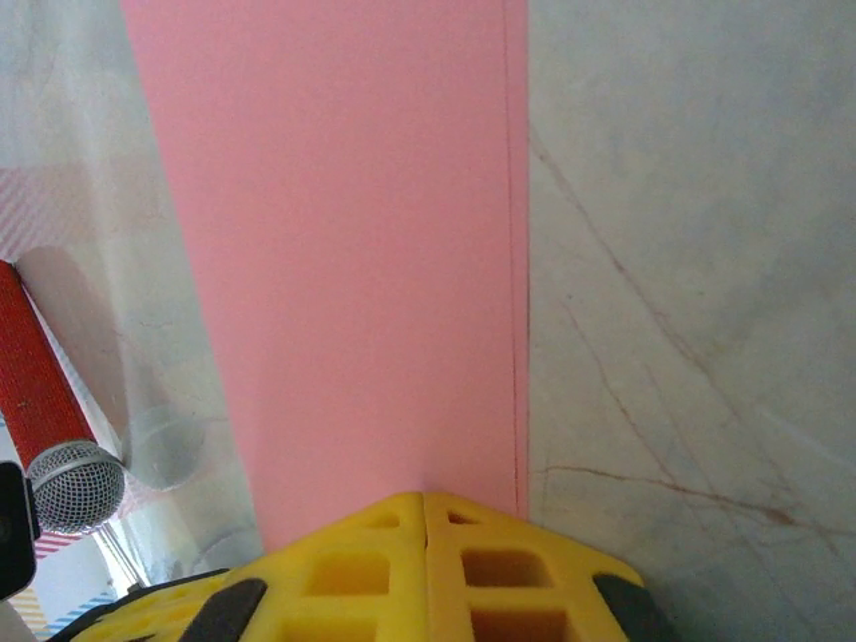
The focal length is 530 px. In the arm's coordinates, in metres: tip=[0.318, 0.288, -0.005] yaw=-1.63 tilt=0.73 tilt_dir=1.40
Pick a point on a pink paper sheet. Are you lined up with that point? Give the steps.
Pink paper sheet: at (343, 139)
Going straight down, the gripper lands at: (430, 521)
Offset right in the image ≈ -0.012 m
Offset up in the image ≈ 0.063 m
Image right, in the arm's axes = (cos(yaw), sin(yaw)) = (cos(-1.63), sin(-1.63)) = (-0.059, -0.998)
Image up, in the arm's axes = (-sin(yaw), cos(yaw)) = (0.998, -0.059)
Move = offset right × image right + offset up × image up = -0.012 × (-0.059, -0.998) + 0.063 × (0.998, -0.059) = (0.064, 0.008) m
Goal = tip + move = (0.318, 0.288) + (0.064, 0.008) = (0.382, 0.296) m
Length of the move = √(0.064² + 0.008²) = 0.064 m
Lined up (within 0.02 m)? 0.064 ≥ 0.02, so no
